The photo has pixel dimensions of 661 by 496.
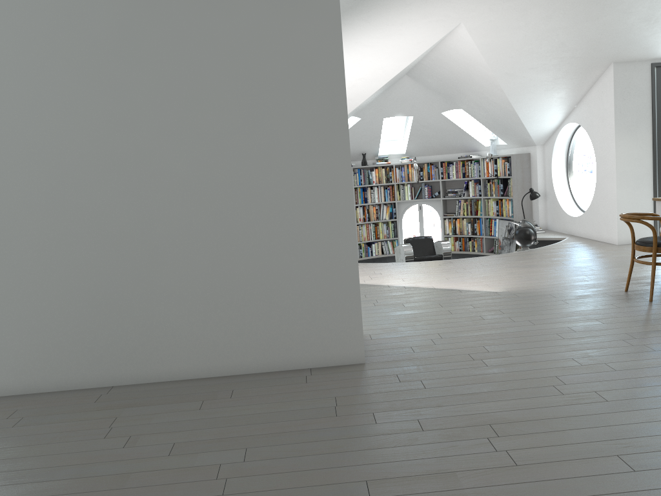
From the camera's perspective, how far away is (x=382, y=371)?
12.0 feet

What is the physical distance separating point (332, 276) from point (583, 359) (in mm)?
1657

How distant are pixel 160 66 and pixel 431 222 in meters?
34.1

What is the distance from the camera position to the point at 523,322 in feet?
14.7

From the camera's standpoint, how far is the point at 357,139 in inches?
443

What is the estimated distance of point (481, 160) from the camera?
11.1 metres

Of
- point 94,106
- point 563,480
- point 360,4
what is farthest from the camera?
point 360,4

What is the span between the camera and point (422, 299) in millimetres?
5492

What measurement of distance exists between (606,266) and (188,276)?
487cm

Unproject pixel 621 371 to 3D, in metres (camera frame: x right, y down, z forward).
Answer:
(1.70, 0.82, 3.35)

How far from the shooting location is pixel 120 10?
11.5ft

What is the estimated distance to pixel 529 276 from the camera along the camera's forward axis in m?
6.19

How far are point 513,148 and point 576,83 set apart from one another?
108 inches

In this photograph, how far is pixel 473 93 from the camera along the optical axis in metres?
8.94

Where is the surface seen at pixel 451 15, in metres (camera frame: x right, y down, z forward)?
(1.35, -2.40, 6.38)

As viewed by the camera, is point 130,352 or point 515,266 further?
point 515,266

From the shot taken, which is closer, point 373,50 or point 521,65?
point 373,50

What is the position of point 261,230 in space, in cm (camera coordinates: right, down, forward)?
(-45, 0, 369)

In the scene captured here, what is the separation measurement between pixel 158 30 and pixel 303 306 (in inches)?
77.3

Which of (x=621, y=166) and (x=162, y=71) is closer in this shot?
(x=162, y=71)

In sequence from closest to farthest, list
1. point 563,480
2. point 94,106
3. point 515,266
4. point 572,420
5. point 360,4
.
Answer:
1. point 563,480
2. point 572,420
3. point 94,106
4. point 360,4
5. point 515,266

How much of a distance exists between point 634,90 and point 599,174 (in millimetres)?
1207

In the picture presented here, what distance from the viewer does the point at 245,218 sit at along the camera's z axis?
12.1ft
